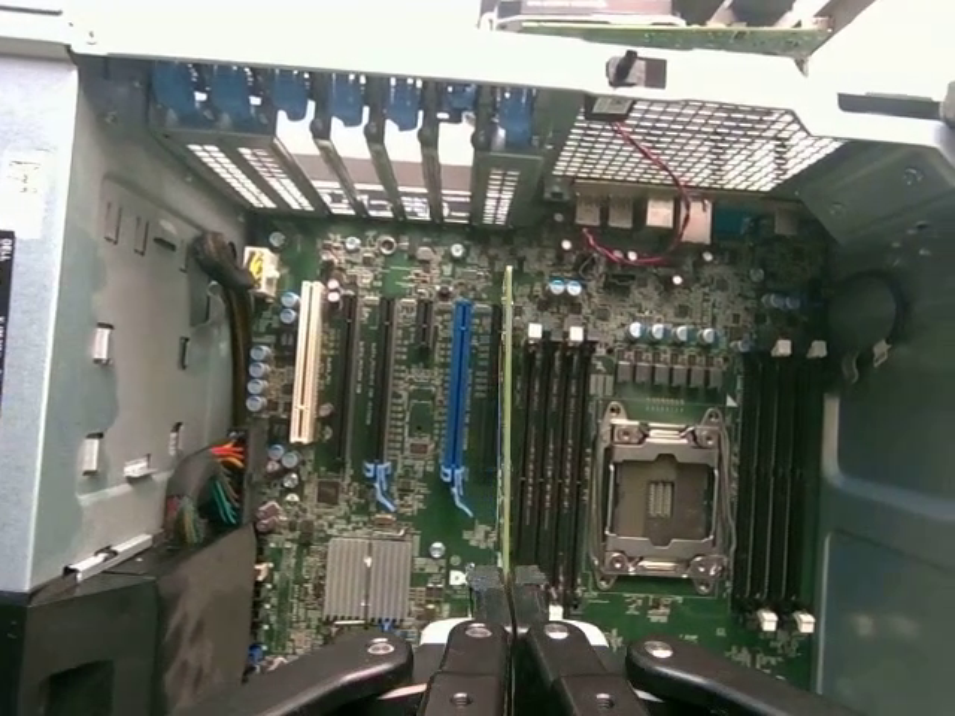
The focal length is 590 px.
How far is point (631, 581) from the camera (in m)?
0.326
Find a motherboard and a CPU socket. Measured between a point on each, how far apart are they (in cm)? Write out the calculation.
Motherboard: pixel (472, 399), depth ≈ 32.8 cm
CPU socket: pixel (661, 481), depth ≈ 32.7 cm
Gap across the image ≈ 11.5 cm
Depth gap = 32.8 − 32.7 = 0.1 cm
Distance = √(gap across the image² + depth gap²) = √(11.5² + 0.1²) = 11.5 cm
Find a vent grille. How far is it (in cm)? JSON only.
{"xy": [734, 148], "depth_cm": 25.0}
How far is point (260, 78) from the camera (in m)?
0.214
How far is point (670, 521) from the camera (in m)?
0.326
